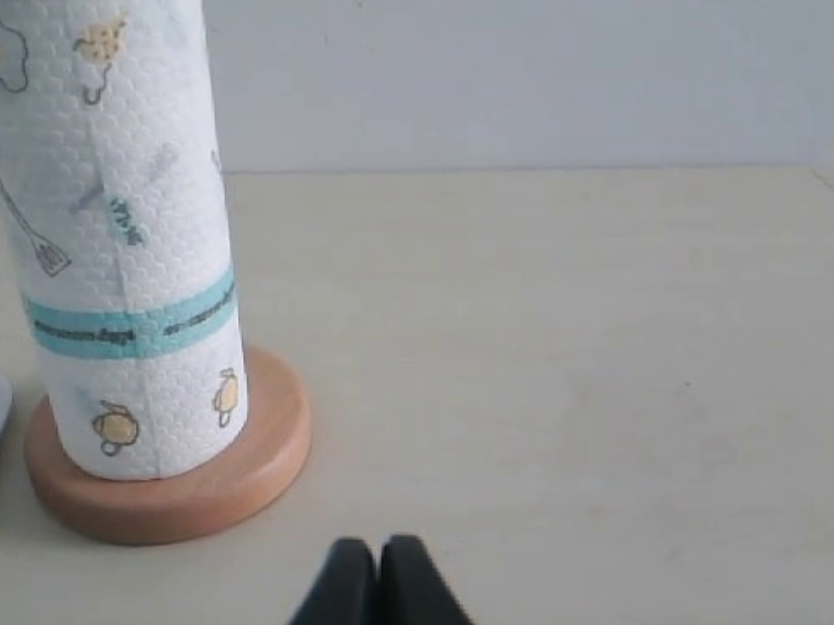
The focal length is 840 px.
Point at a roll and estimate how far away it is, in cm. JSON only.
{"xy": [89, 92], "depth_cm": 26.1}
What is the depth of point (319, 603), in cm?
9.5
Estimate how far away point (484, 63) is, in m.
0.613
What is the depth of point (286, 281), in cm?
52.7
